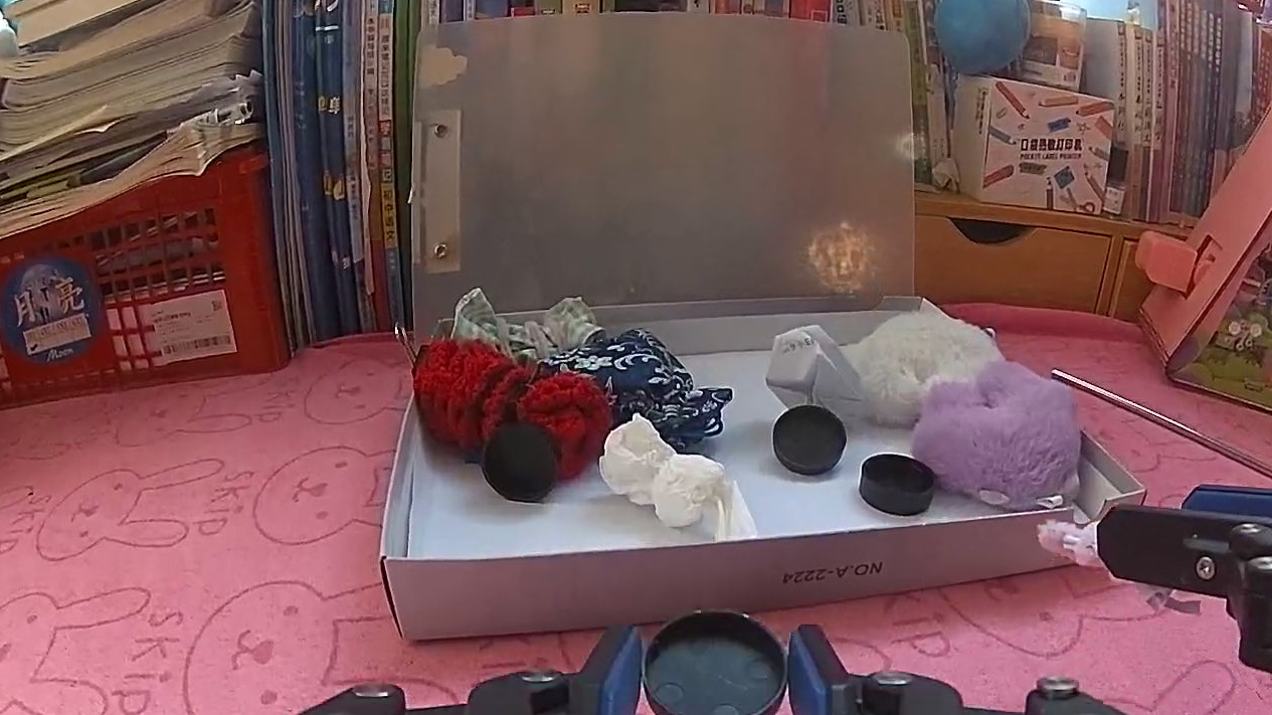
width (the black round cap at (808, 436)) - 34 mm
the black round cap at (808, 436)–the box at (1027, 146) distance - 329 mm
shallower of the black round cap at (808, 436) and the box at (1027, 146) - The black round cap
